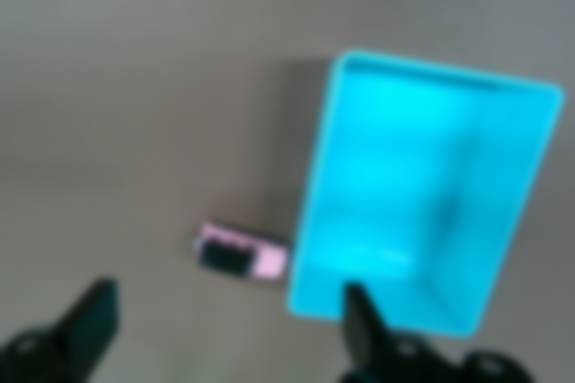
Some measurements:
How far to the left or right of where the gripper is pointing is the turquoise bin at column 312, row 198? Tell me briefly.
72 millimetres to the right.
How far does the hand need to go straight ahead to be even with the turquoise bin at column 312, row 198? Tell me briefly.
Estimated 256 millimetres.
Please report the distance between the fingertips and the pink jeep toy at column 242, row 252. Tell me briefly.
367 millimetres from the fingertips.
